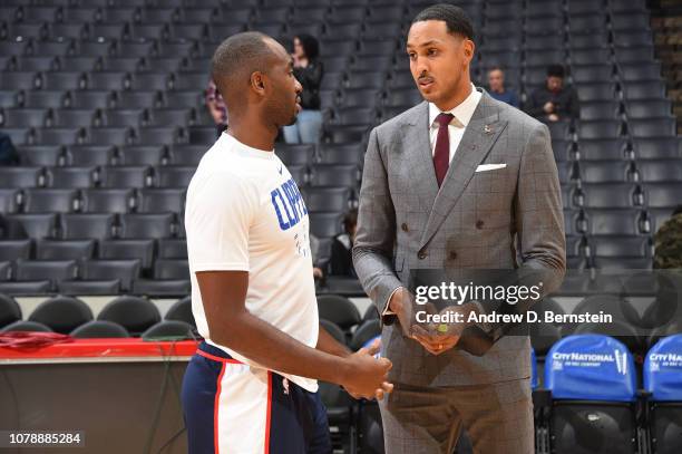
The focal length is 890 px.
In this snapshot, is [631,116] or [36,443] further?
[631,116]

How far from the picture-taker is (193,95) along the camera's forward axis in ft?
35.9

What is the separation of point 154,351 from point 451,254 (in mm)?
2278

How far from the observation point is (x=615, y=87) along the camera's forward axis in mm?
10398

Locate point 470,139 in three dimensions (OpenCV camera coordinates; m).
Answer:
(0.34, -0.23, 2.33)

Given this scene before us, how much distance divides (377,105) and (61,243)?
4017 millimetres

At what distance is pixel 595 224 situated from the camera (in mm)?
7855

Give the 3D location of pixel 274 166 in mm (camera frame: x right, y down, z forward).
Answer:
(-168, -152, 2256)

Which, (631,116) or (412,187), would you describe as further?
(631,116)

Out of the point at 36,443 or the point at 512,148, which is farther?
the point at 36,443

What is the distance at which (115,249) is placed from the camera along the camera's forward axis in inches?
312

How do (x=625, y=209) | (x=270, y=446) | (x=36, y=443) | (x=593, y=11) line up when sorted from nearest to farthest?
(x=270, y=446) → (x=36, y=443) → (x=625, y=209) → (x=593, y=11)

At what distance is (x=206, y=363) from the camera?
221 centimetres

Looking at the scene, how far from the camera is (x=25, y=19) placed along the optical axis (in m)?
13.1

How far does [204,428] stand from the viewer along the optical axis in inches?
85.7

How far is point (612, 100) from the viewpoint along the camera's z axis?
1006 cm

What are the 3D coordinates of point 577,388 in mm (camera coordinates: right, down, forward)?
(1298, 886, 4895)

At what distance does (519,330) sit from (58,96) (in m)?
9.75

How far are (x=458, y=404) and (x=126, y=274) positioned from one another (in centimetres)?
565

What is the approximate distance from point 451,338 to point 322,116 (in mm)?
7927

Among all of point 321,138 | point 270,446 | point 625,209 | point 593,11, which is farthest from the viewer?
point 593,11

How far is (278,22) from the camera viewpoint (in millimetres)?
12289

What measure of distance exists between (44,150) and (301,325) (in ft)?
26.9
